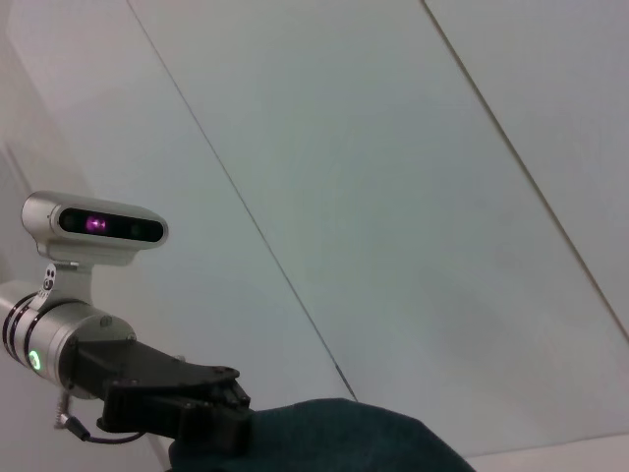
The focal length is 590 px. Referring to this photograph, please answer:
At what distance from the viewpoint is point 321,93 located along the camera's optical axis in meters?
0.618

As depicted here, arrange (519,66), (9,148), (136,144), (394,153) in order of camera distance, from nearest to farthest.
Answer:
1. (519,66)
2. (394,153)
3. (136,144)
4. (9,148)

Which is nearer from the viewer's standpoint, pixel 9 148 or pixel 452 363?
pixel 452 363

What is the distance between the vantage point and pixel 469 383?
2.030 ft

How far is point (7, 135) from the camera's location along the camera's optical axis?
1.303 metres

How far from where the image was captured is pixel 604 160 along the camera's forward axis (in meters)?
0.450

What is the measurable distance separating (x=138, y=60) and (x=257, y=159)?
25.2cm

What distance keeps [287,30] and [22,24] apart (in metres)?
0.667

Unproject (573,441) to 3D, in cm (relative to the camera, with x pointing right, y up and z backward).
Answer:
(23.3, -18.7, -55.4)

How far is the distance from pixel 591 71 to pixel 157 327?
0.882m

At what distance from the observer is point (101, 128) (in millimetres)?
975

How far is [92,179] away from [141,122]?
0.803 ft

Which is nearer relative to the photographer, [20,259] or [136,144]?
[136,144]

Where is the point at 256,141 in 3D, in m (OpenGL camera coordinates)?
(-0.079, 0.117, -0.717)

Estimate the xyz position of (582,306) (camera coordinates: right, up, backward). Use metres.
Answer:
(0.219, -0.057, -0.503)

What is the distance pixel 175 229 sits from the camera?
0.925 metres

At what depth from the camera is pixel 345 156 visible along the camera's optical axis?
24.67 inches

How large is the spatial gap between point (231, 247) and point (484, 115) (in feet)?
1.437

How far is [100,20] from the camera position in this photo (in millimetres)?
857

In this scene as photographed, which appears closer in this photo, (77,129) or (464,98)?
(464,98)

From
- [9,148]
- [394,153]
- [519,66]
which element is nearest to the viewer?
[519,66]

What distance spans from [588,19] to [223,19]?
405 millimetres

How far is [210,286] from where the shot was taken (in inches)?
35.83
